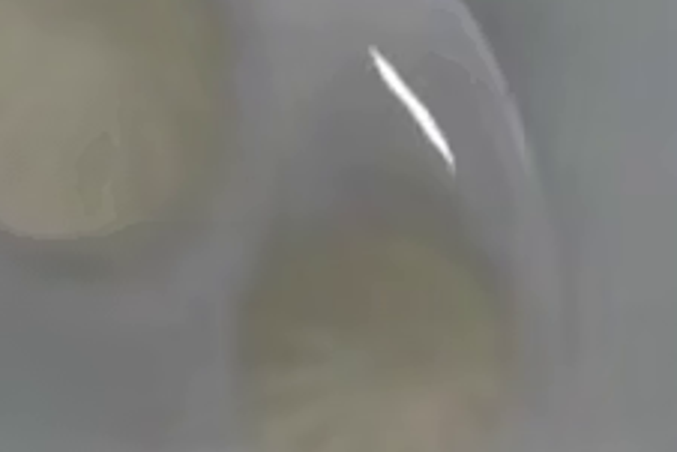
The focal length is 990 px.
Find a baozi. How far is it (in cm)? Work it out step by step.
Pixel: (378, 363)
Opposite edges: (241, 366), (513, 366)
Apparent size = 513 - 241 = 272 px
Actual size ≈ 8.3 cm
Distance from the camera = focal length · actual size / apparent size = 990 · 8.3 / 272 = 30.2 cm
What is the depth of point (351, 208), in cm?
28.5
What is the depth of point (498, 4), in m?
0.315
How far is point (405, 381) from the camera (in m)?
0.294
